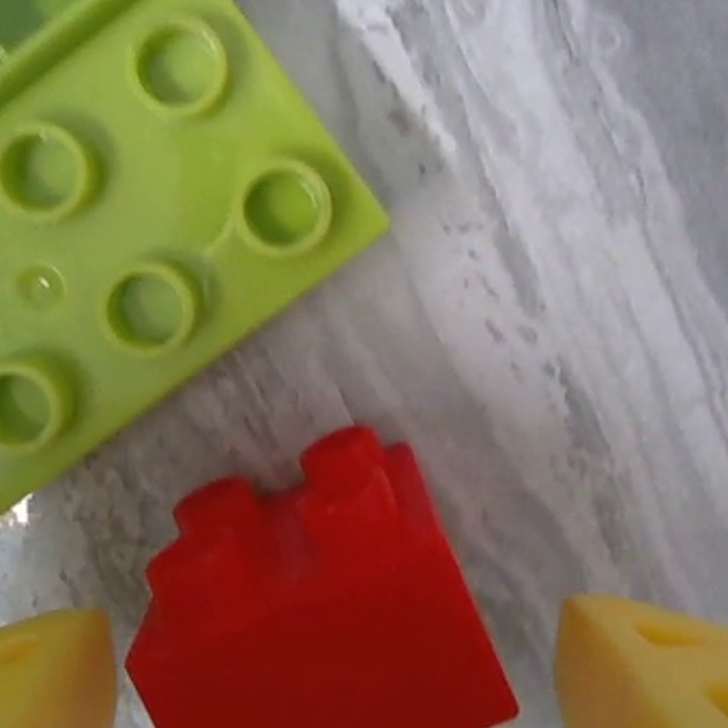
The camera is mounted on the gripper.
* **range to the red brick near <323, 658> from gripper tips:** 2cm
